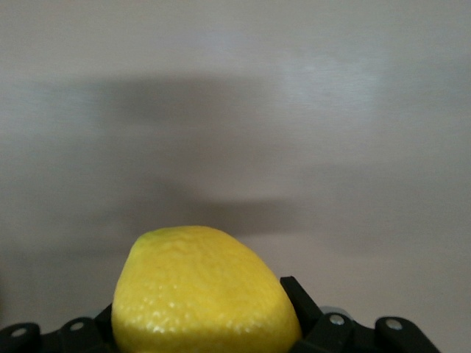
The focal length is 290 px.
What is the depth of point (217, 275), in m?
0.111
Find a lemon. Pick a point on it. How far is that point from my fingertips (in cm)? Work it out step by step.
Where the fingertips would meet: at (218, 281), depth ~ 16.4 cm
Lemon: at (195, 292), depth ~ 10.3 cm
Ahead = object depth - fingertip depth = 10.3 - 16.4 = -6.1 cm
Right of the fingertips ~ -0.4 cm
Down from the fingertips ~ -1.8 cm
Straight-line distance = sqrt(ahead**2 + right**2 + down**2) = sqrt((-6.1)**2 + (-0.4)**2 + (-1.8)**2) = 6.4 cm
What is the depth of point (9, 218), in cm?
24.9
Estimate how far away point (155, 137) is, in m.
0.225
